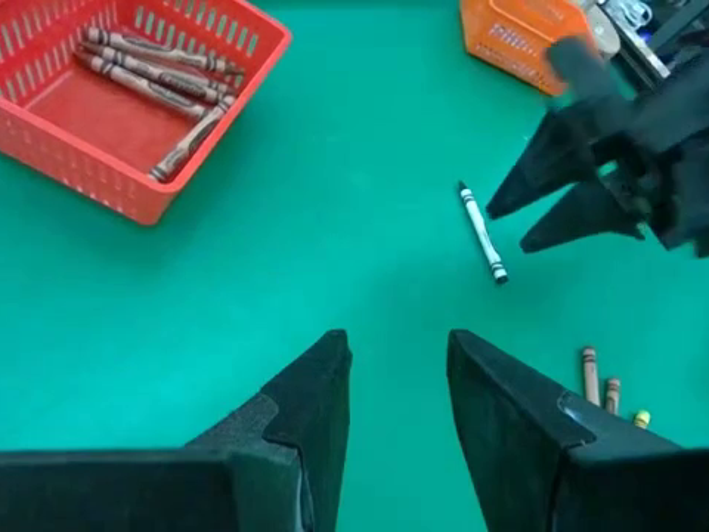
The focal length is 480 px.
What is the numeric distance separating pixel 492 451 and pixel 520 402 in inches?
0.56

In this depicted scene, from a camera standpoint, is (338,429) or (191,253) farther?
(191,253)

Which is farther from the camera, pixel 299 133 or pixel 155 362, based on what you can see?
pixel 299 133

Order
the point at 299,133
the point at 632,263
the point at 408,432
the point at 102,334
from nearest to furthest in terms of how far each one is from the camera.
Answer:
the point at 102,334 < the point at 408,432 < the point at 299,133 < the point at 632,263

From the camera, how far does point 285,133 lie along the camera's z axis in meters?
0.32

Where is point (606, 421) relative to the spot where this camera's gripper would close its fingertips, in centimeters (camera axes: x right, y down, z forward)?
(2.4, 0.1, -4.5)

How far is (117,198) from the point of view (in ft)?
0.73

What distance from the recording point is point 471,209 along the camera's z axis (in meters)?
0.37

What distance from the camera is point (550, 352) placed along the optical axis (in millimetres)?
345

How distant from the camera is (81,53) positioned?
25.5cm

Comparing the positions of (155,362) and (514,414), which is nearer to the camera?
(514,414)

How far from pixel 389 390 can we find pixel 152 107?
21.1 cm

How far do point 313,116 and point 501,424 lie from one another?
302mm

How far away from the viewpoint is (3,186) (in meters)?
0.22

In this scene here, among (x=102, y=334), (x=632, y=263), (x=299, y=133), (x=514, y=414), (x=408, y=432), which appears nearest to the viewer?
(x=514, y=414)

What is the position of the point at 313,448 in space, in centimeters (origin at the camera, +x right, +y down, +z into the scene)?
(-0.6, 2.5, 6.6)

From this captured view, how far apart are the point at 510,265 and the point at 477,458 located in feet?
0.98

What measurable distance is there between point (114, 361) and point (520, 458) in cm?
19.3

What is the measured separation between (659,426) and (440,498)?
21.4 cm

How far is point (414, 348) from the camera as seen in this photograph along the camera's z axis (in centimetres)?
29.1

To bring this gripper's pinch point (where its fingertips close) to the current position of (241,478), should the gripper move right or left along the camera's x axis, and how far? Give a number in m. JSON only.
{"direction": "left", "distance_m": 0.019}

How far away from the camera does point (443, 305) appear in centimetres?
31.8

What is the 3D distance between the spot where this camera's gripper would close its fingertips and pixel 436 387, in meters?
0.19

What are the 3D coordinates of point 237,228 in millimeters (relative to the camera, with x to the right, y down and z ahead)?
(-66, -21, 271)

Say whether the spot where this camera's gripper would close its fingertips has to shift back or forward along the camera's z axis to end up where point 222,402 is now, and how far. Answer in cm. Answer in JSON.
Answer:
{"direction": "forward", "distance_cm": 11.5}

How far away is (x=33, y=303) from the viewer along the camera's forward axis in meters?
0.20

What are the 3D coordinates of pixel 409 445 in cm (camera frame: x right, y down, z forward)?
(3.0, 9.8, 26.0)
